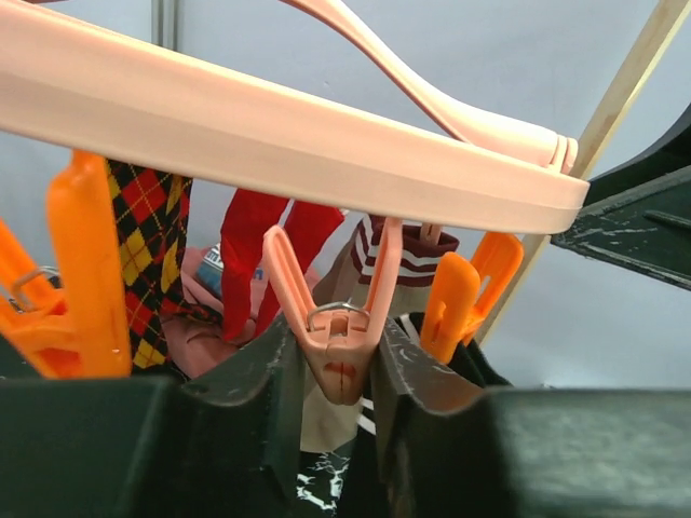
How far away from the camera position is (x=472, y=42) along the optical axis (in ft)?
1.636

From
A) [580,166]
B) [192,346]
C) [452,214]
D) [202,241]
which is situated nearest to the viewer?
[452,214]

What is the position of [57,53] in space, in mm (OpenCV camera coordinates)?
(-43, -31, 62)

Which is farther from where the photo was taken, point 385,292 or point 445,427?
point 385,292

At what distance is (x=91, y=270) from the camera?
3.45 inches

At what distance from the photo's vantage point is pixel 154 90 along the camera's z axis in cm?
6.6

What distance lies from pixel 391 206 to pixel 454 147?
1.6 cm

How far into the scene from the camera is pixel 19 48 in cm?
6.1

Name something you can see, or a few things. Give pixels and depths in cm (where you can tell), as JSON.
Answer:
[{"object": "red sock", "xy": [254, 248]}, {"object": "dangling pink clip", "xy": [339, 345], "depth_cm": 11.2}]

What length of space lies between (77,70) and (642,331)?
72.4 centimetres

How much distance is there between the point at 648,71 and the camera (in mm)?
379

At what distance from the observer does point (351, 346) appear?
11.2 centimetres

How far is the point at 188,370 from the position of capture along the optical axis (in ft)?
1.615

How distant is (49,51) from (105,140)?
1.4cm

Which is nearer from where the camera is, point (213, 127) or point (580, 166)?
point (213, 127)

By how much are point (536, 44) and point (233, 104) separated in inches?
20.69

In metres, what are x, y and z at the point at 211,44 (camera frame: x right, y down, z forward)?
(-0.193, -0.310, 0.592)

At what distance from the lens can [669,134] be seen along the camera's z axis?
0.745 ft
